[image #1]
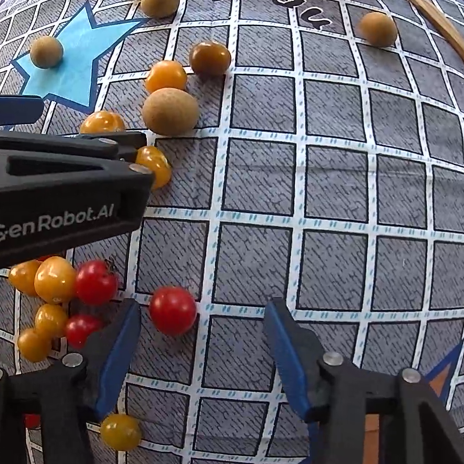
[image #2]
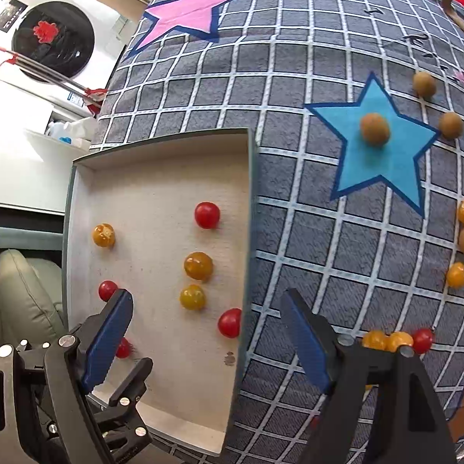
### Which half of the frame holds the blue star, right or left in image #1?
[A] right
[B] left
B

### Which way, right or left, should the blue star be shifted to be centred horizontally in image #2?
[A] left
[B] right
A

